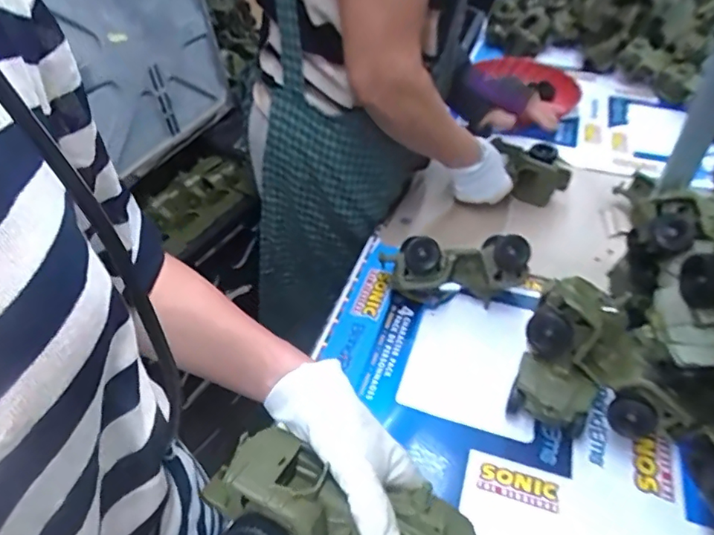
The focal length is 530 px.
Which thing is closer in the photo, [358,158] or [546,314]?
[546,314]

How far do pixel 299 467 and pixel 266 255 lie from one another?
1.676 feet

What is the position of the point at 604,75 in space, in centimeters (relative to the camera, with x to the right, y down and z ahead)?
(56.5, -43.9, 121.4)

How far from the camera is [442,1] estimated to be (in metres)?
0.604

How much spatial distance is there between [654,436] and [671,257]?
19.7 cm

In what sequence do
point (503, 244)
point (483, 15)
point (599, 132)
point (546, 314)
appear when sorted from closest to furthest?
point (546, 314), point (503, 244), point (599, 132), point (483, 15)

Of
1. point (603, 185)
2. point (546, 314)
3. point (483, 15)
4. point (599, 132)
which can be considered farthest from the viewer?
point (483, 15)

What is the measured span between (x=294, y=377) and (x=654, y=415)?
357 millimetres

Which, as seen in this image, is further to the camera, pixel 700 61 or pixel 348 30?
pixel 700 61

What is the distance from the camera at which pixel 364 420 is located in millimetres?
385

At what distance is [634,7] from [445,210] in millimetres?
700

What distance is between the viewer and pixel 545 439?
0.572 meters

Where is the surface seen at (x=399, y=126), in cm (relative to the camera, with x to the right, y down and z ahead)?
(5.2, -17.2, 64.7)

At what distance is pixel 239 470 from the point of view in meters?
0.346

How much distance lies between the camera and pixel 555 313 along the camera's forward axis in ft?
1.762

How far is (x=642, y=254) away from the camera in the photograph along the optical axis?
0.654 m

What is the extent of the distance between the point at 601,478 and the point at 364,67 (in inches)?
19.67

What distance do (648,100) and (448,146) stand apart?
697mm

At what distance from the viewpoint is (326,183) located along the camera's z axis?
740mm

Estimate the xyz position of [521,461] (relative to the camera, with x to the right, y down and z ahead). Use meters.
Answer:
(0.172, 0.203, 0.553)

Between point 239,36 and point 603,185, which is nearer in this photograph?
point 603,185

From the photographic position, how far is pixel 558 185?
2.700ft

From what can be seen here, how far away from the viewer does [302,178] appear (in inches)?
29.38
